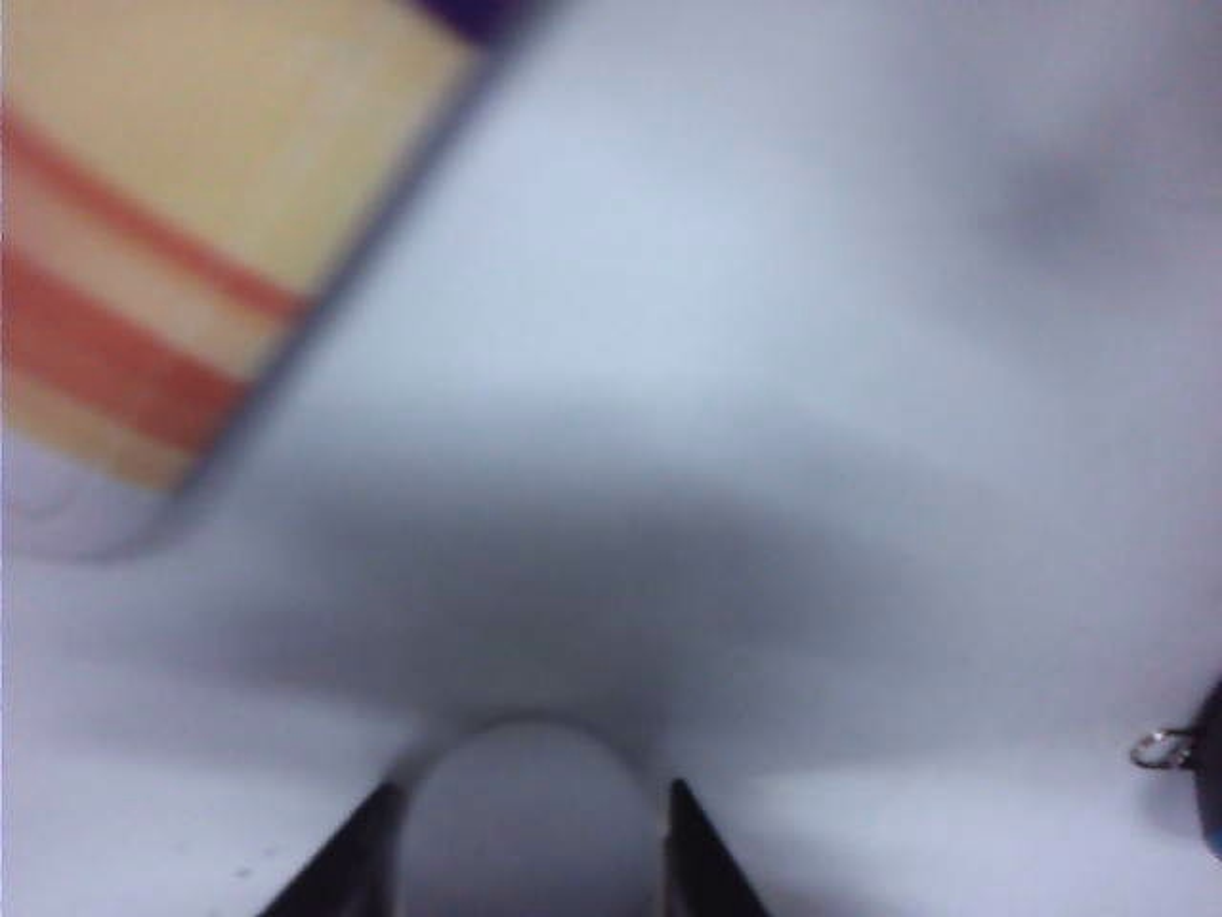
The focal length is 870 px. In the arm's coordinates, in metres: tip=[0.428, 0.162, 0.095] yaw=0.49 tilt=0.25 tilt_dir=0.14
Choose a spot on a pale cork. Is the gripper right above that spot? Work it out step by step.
Pale cork: pixel (527, 810)
Going straight down, the gripper lands at: (540, 793)
Offset right in the picture ≈ -0.002 m
Offset up in the picture ≈ 0.005 m
Picture right, in the arm's axes = (cos(yaw), sin(yaw)) = (cos(0.49), sin(0.49)) = (0.882, 0.471)
Picture up, in the arm's axes = (-sin(yaw), cos(yaw)) = (-0.471, 0.882)
Move = offset right · picture right + offset up · picture up = -0.002 · (0.882, 0.471) + 0.005 · (-0.471, 0.882) = (-0.004, 0.003) m
New position = tip + move = (0.428, 0.162) + (-0.004, 0.003) = (0.424, 0.165) m
Length of the move = √((-0.004)² + 0.003²) = 0.005 m
Lined up (within 0.02 m)? 0.005 < 0.02, so yes
